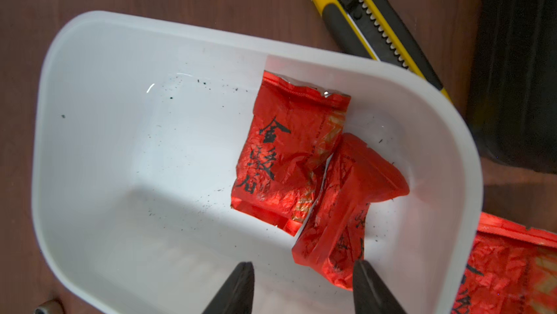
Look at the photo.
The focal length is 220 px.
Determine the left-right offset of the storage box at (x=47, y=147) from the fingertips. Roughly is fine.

Left 17 centimeters

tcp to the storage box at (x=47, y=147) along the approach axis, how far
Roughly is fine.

7 centimeters

